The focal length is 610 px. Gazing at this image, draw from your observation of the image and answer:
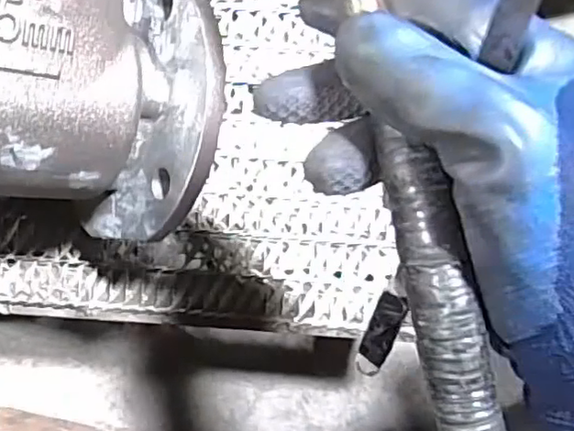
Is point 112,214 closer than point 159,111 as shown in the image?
No

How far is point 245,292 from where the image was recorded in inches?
18.41

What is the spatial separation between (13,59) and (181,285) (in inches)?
9.44

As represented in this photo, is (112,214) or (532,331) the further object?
(112,214)

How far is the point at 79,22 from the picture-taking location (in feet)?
0.93

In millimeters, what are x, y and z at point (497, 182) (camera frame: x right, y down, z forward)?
(56, -10, 188)

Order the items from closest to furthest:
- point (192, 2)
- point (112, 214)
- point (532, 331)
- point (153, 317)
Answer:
point (532, 331) < point (192, 2) < point (112, 214) < point (153, 317)

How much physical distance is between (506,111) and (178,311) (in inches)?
12.82

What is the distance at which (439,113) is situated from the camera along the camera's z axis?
0.19 metres

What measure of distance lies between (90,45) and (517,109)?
202mm

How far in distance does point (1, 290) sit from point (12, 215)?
0.06m

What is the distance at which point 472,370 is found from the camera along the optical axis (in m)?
0.21

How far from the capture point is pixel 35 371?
62.1 centimetres

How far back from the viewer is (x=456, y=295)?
21.4cm

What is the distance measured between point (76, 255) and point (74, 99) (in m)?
0.19

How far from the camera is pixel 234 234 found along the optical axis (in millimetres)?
473

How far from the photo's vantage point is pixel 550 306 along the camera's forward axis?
0.20 m

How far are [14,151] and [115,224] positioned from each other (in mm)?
106

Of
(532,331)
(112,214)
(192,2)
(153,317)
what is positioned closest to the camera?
(532,331)

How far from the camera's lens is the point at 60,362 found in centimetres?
62.8

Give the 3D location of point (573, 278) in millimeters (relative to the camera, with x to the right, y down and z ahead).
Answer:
(76, 17, 193)

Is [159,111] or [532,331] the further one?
[159,111]

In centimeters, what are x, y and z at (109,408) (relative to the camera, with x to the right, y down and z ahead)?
(-19.4, 20.8, 63.5)
